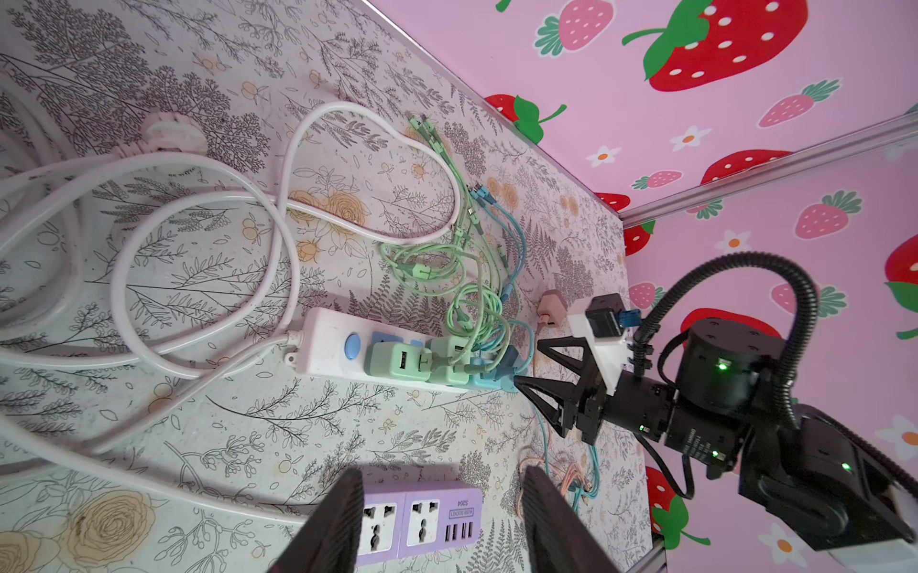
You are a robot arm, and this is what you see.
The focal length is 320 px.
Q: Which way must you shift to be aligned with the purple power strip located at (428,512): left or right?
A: left
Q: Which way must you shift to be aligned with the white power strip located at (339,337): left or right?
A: left
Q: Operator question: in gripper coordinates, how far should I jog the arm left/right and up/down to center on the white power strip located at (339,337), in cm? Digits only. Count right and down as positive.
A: (-8.9, 5.9)
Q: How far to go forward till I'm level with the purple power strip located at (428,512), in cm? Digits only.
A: 11.6
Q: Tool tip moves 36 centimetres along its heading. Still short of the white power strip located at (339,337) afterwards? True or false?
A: False.
